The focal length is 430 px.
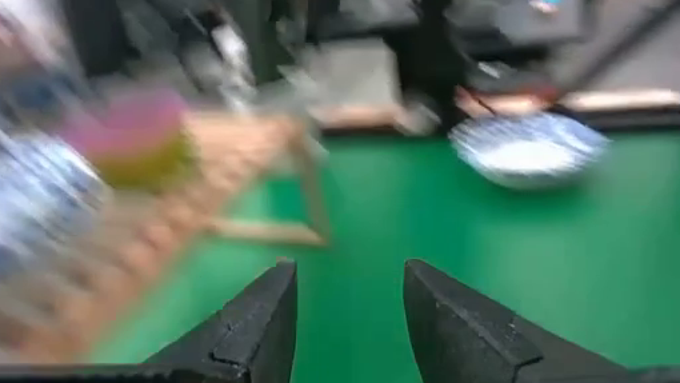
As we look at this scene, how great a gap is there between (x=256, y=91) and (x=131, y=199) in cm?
39.4

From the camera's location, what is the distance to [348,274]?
1.653ft

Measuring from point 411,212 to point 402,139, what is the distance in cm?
26.0

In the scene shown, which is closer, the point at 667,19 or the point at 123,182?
the point at 123,182

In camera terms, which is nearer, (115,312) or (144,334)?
(115,312)

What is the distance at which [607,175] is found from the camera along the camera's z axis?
0.613 m

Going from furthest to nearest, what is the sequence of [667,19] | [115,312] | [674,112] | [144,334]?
1. [674,112]
2. [667,19]
3. [144,334]
4. [115,312]

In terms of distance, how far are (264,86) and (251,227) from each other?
0.246 metres

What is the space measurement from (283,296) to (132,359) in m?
0.445

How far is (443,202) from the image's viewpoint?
613 millimetres

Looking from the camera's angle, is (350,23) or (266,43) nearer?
(266,43)

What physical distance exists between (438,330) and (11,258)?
0.232m

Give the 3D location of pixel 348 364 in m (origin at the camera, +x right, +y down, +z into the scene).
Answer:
(0.007, 0.157, 0.388)

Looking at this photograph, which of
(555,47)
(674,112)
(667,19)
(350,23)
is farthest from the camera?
(350,23)

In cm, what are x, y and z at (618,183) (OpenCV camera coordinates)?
(36.7, -1.0, 59.3)

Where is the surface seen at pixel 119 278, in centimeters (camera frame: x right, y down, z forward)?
(-14.4, 5.7, 27.1)

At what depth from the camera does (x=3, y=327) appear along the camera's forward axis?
0.243 m

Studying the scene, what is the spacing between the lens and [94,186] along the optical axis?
27.9 cm

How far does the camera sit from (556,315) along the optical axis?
1.328ft

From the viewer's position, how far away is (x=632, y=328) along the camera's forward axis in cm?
38.1

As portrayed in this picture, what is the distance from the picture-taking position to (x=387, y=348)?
0.398m

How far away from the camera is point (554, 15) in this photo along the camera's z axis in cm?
125.9

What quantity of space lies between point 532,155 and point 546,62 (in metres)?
0.585
